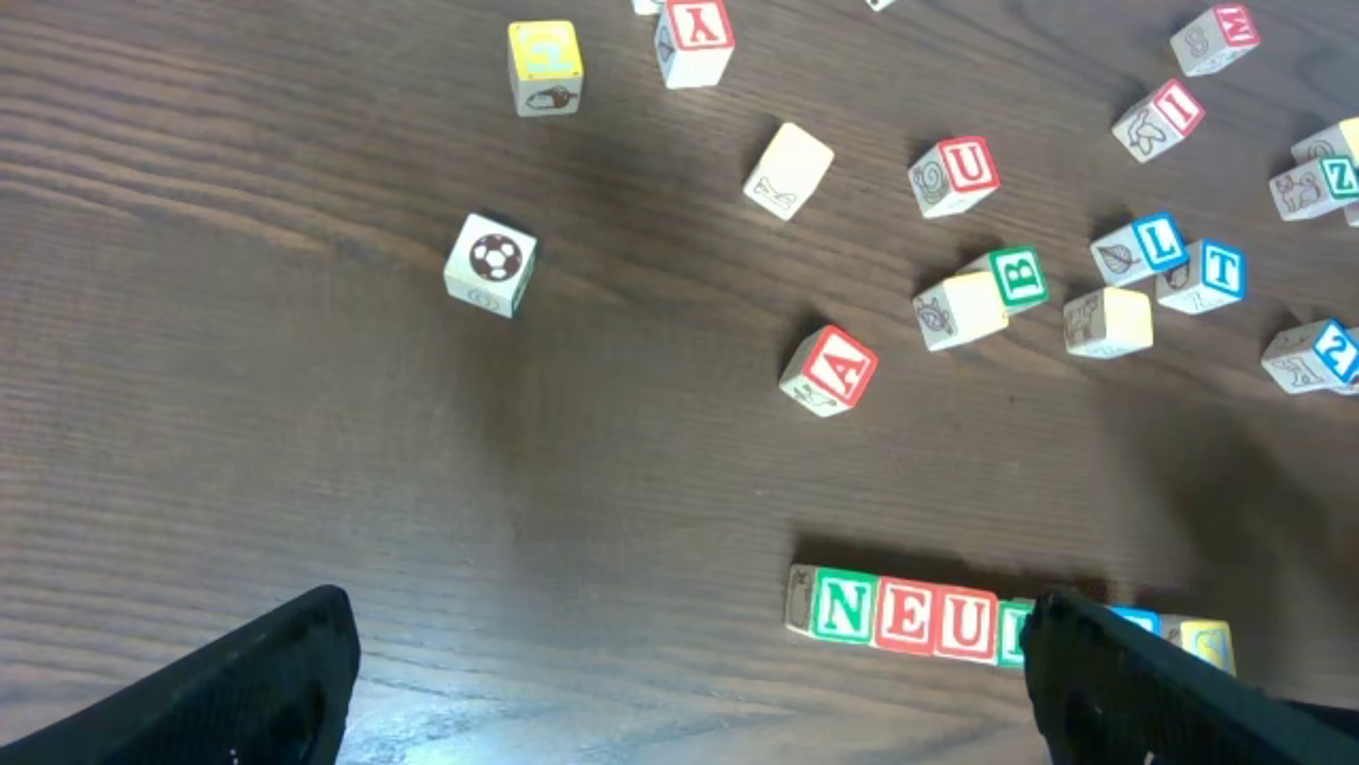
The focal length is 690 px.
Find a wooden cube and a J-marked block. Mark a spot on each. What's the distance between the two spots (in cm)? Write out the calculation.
Wooden cube: pixel (956, 177), depth ≈ 35.6 cm
J-marked block: pixel (1107, 317), depth ≈ 36.1 cm
Offset across the image ≈ 10.9 cm
Depth offset = 36.1 − 35.6 = 0.5 cm
Distance = √(offset across the image² + depth offset²) = √(10.9² + 0.5²) = 10.9 cm
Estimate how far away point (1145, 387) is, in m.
0.396
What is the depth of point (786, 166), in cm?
33.5
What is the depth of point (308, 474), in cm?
28.5
